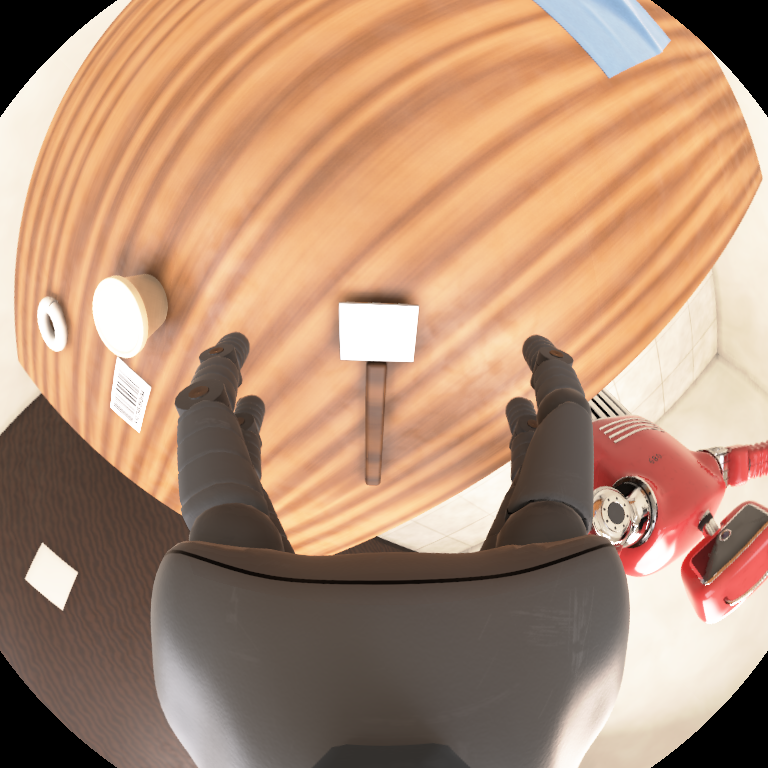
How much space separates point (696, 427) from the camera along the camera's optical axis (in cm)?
111.5

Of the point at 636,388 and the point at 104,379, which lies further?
the point at 636,388

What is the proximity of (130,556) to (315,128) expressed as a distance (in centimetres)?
149.9

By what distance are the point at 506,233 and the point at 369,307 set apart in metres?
0.139

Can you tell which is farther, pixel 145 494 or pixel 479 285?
pixel 145 494

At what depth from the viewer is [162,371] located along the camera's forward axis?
0.271m

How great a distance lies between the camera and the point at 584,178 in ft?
0.552

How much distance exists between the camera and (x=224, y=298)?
0.762ft

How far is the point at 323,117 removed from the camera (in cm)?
15.1

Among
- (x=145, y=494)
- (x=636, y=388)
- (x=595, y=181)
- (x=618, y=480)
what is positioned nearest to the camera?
(x=595, y=181)

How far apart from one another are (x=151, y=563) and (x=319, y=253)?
4.655 feet

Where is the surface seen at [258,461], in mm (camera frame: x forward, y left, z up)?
(108, 53, -33)

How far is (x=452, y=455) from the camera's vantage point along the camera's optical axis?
34.4cm

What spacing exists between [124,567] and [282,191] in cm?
144.2

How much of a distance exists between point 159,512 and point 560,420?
5.057 feet

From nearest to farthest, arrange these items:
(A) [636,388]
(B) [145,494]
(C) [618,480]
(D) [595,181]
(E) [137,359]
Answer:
(D) [595,181]
(E) [137,359]
(C) [618,480]
(B) [145,494]
(A) [636,388]

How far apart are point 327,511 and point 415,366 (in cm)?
28.4

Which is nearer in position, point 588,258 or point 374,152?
point 374,152

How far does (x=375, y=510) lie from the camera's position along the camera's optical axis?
0.408 meters

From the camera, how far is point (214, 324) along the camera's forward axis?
0.245 metres

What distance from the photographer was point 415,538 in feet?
6.541

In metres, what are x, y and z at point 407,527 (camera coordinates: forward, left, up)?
(1.889, -0.173, -1.057)

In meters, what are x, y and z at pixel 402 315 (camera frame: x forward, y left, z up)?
(0.233, -0.016, 0.058)
